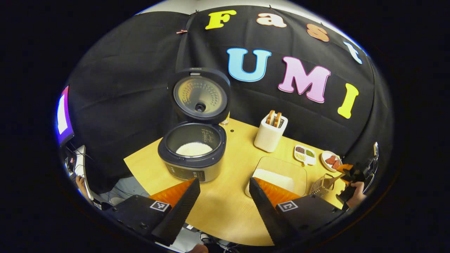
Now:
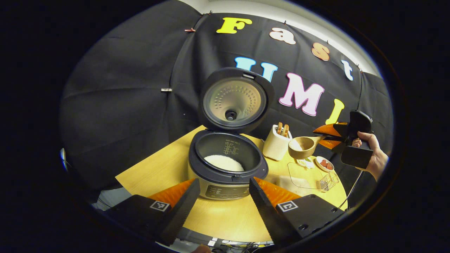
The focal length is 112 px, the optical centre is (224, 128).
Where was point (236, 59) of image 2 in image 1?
[228, 50]
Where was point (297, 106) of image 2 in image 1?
[300, 92]
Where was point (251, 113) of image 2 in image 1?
[217, 105]
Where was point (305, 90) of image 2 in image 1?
[307, 73]
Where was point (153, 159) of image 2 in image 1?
[153, 145]
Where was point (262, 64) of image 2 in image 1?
[254, 51]
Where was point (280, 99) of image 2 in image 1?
[279, 86]
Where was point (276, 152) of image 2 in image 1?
[265, 143]
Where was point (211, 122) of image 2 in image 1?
[186, 115]
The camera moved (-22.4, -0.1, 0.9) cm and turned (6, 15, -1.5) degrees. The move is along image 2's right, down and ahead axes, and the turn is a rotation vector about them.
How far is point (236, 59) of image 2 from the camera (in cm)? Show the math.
Same point in image 1: (228, 50)
Lens distortion: too large to triangulate
Estimated depth ≈ 71.1 cm
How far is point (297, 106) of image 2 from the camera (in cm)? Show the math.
Same point in image 1: (300, 92)
Lens distortion: too large to triangulate
Estimated depth ≈ 71.9 cm
